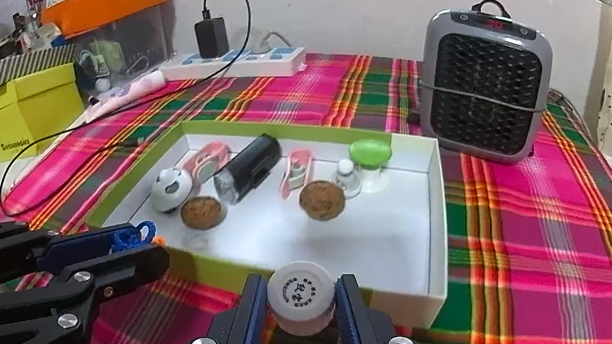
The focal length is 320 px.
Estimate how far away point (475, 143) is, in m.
0.256
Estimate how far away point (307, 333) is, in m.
0.122
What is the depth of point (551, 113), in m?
0.345
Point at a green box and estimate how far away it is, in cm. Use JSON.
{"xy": [38, 104], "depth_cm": 36.4}
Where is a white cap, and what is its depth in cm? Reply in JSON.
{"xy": [301, 290], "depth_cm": 12.0}
